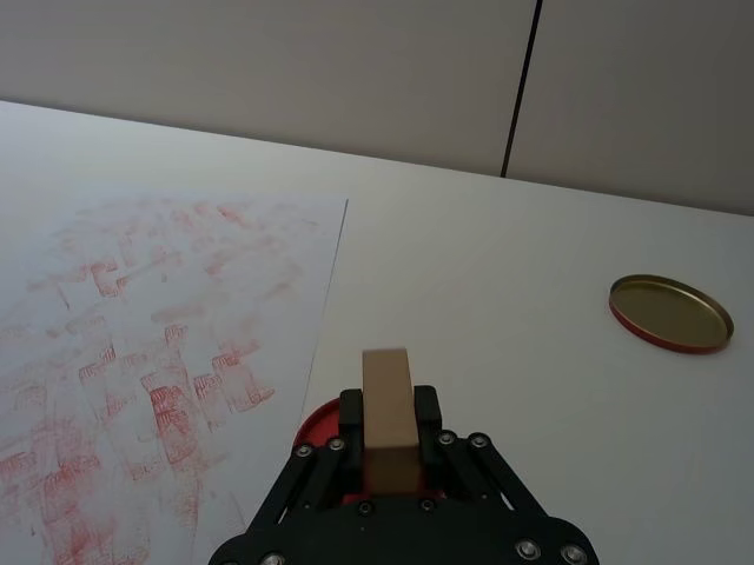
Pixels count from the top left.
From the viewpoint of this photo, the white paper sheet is 232 mm away.
